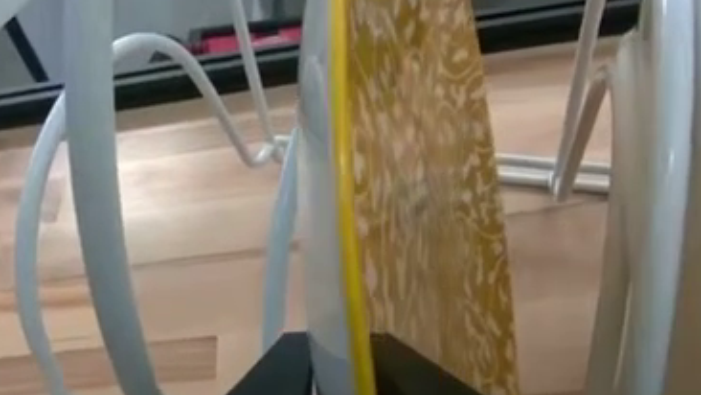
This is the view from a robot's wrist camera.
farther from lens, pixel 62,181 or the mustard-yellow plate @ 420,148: Pixel 62,181
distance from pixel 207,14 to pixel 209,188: 192.9 cm
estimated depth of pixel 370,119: 12.8 cm
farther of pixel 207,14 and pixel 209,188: Pixel 207,14
